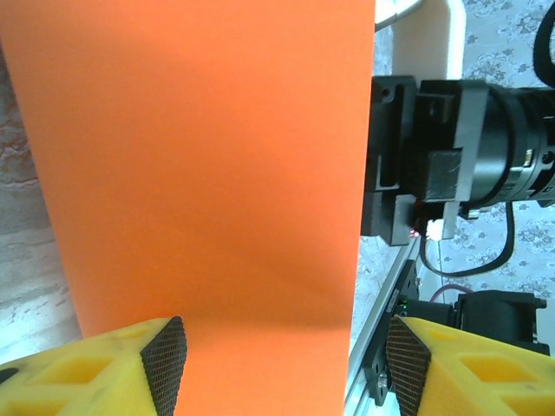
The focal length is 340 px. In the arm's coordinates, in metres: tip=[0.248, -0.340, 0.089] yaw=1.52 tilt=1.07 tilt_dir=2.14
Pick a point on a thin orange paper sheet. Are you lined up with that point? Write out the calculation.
Thin orange paper sheet: pixel (197, 129)
Spot straight below the gripper: (129, 305)
Error right in the picture ≈ -0.022 m (measured parallel to the ground, though from here the point appears right of the landing spot)
Error up in the picture ≈ 0.054 m
Picture right, in the arm's axes = (cos(yaw), sin(yaw)) = (cos(1.52), sin(1.52)) = (0.051, 0.999)
Picture up, in the arm's axes = (-sin(yaw), cos(yaw)) = (-0.999, 0.051)
Move = error right * picture right + error up * picture up = -0.022 * (0.051, 0.999) + 0.054 * (-0.999, 0.051) = (-0.055, -0.019) m
Target = tip + move = (0.248, -0.340) + (-0.055, -0.019) = (0.193, -0.359) m
Distance to move = sqrt((-0.055)^2 + (-0.019)^2) = 0.058 m
Lined up (within 0.02 m)? 0.058 >= 0.02, so no
